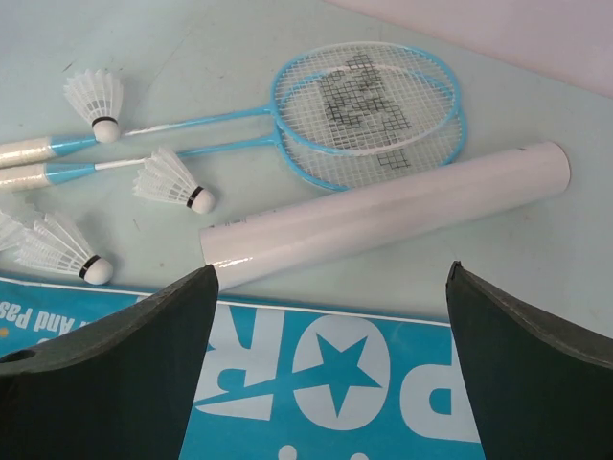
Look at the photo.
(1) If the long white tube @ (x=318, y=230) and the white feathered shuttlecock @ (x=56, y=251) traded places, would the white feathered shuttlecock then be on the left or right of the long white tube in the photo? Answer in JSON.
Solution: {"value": "right"}
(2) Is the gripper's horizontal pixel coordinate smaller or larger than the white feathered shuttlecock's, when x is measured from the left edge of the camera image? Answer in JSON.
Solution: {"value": "larger"}
